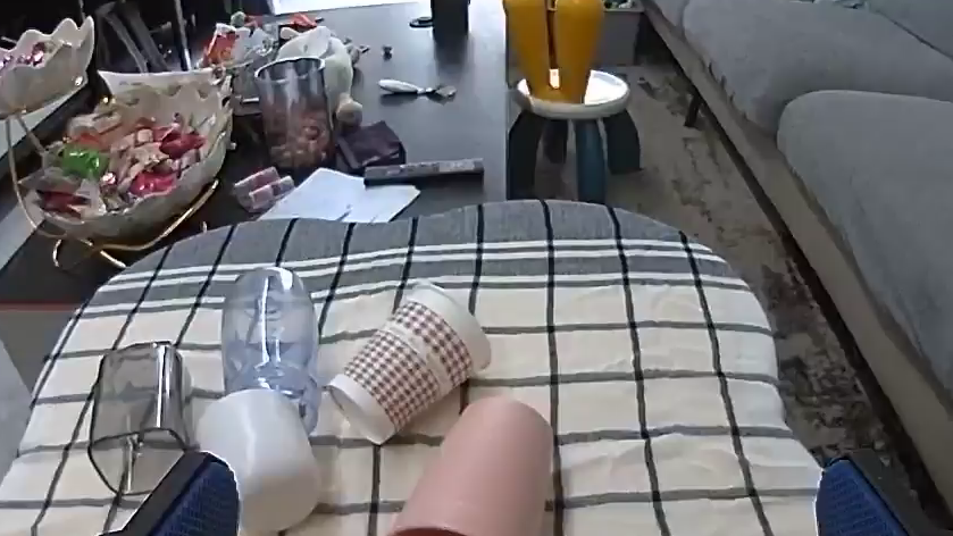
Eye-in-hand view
(1) In the image, is the pink cup near 488,468 up or down from the checkered paper cup near 432,345?
Solution: Down.
(2) Which way along the image's horizontal axis does the white cup near 255,432 need to go to meet the pink cup near 488,468? Reply with left or right.
Solution: Right.
(3) Is the width of the checkered paper cup near 432,345 small enough for fingers that open to 4.3 cm? Write 1 for yes and 0 for no.
Solution: 0
(4) Which way across the photo must the checkered paper cup near 432,345 be dragged so that it reaches the white cup near 255,432? Answer right or left.
Solution: Left.
(5) If the robot picked up the checkered paper cup near 432,345, which way would it have to carry it in the image to reach the white cup near 255,432, down or up?
Solution: Down.
